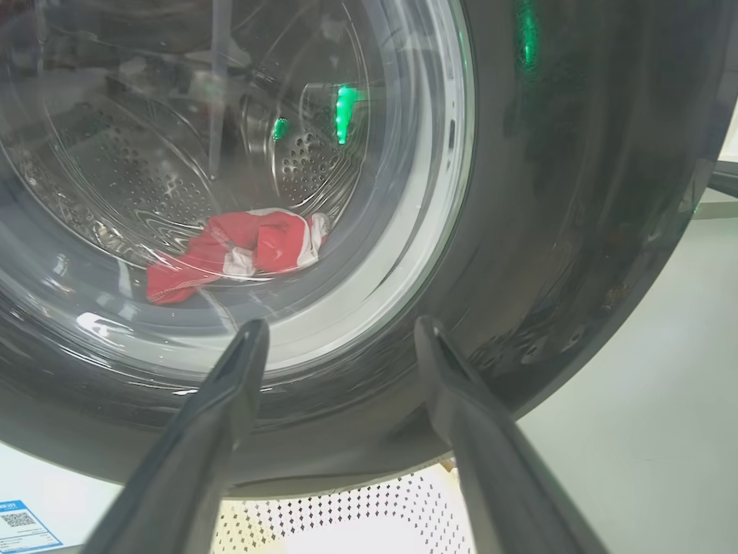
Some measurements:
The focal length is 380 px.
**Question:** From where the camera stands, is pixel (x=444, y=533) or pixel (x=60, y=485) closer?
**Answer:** Pixel (x=60, y=485).

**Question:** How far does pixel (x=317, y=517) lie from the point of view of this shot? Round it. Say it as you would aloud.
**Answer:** Seventeen inches.

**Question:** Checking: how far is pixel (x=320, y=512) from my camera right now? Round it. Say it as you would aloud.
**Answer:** Seventeen inches.

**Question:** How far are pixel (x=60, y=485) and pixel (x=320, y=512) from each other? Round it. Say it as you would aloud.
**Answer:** Eleven inches.

